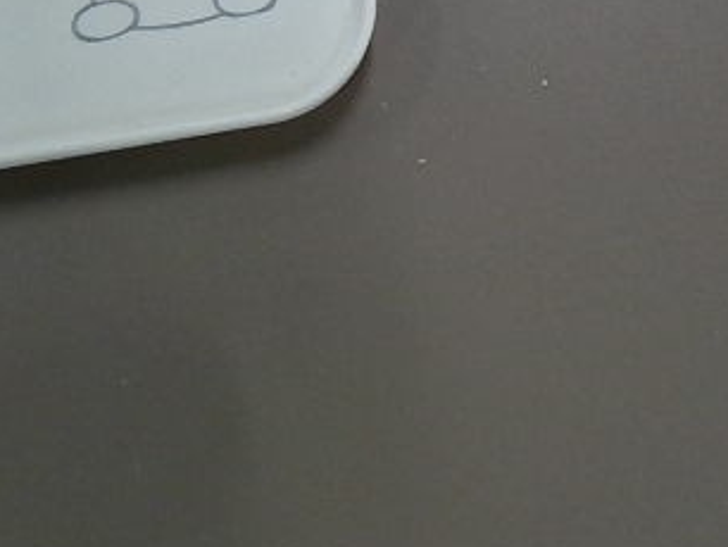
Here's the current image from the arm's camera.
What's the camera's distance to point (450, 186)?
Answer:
Estimated at 31.1 cm.
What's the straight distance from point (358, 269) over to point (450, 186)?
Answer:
~3.5 cm
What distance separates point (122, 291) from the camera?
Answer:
About 31.6 cm.
